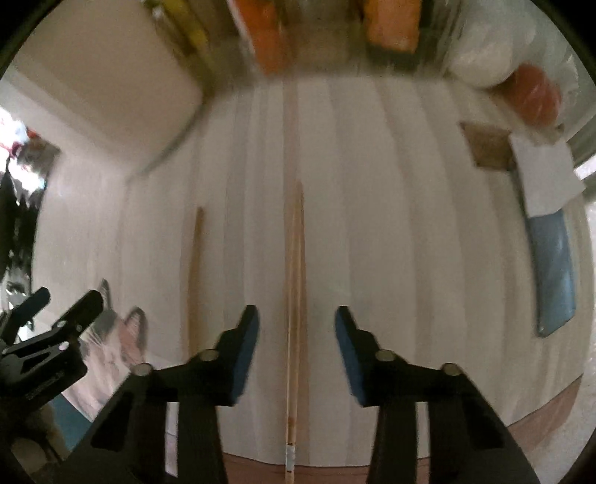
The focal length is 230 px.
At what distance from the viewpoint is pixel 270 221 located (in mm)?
151

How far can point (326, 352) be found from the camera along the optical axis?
0.436 ft

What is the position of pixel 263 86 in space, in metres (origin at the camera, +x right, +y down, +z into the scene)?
(-0.031, -0.156, 0.170)

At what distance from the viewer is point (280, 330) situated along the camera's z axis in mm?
140

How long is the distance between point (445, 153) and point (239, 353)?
0.597ft

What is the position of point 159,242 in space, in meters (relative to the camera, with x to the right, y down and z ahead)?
(-0.115, -0.010, 0.168)

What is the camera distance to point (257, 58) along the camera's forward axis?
14.2 cm

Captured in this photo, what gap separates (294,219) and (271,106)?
10.6cm

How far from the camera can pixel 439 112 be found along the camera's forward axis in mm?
136

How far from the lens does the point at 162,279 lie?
0.535 feet

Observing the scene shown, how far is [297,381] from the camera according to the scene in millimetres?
134

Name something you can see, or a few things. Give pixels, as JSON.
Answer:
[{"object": "blue cloth", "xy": [555, 268]}]

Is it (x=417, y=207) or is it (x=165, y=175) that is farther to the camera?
(x=165, y=175)

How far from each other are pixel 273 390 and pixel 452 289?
136mm

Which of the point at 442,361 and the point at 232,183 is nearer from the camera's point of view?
the point at 442,361

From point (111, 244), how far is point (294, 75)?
24.7 centimetres

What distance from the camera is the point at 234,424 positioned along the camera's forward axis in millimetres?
137

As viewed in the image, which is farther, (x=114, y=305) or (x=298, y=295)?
(x=114, y=305)
